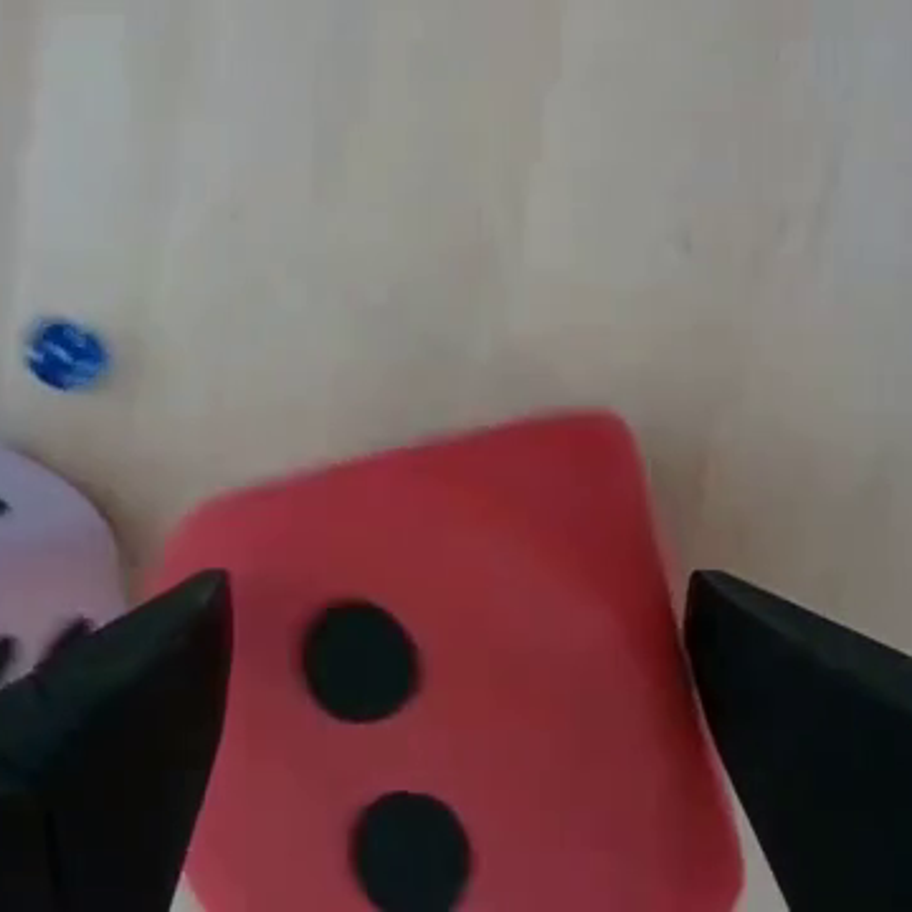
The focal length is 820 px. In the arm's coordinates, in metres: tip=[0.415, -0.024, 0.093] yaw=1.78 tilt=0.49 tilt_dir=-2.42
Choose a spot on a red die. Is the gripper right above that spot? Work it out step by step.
Red die: at (429, 662)
Where the gripper would land: (451, 606)
Error right in the image ~ -0.004 m
Error up in the image ~ -0.007 m
Image right, in the arm's axes = (cos(yaw), sin(yaw)) = (cos(1.78), sin(1.78)) = (-0.208, 0.978)
Image up, in the arm's axes = (-sin(yaw), cos(yaw)) = (-0.978, -0.208)
Move = error right * image right + error up * image up = -0.004 * (-0.208, 0.978) + (-0.007) * (-0.978, -0.208) = (0.008, -0.002) m
New position = tip + move = (0.415, -0.024) + (0.008, -0.002) = (0.423, -0.026) m
Length of the move = sqrt(0.008**2 + (-0.002)**2) = 0.008 m
Lined up (within 0.02 m)? 0.008 < 0.02, so yes
